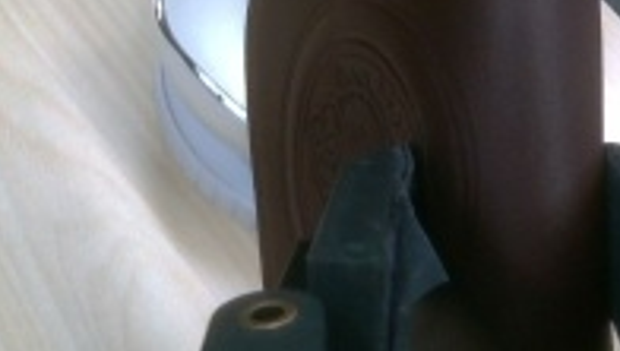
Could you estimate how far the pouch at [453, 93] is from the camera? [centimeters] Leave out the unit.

8.8

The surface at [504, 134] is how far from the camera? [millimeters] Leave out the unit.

84

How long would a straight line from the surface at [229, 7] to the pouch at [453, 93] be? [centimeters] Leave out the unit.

19.6

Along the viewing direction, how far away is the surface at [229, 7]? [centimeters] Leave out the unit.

27.0

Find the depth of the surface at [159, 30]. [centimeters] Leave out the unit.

24.9

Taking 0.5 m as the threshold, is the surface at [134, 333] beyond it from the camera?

no

